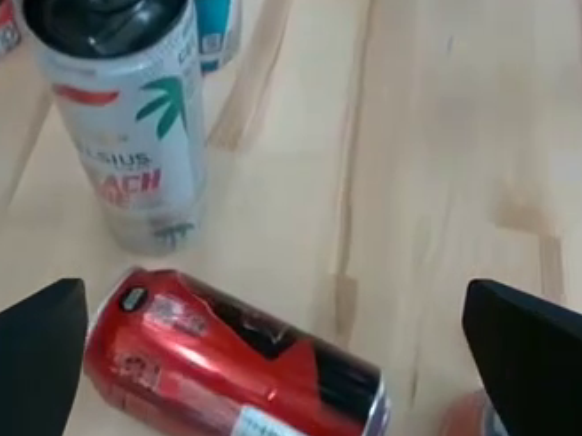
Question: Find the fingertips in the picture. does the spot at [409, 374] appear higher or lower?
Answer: Lower

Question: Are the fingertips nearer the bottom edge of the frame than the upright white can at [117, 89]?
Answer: Yes

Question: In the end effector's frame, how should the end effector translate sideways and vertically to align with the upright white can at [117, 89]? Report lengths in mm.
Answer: 50 mm left; 27 mm up

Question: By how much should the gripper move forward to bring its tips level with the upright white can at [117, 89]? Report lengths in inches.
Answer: Approx. 3.7 in

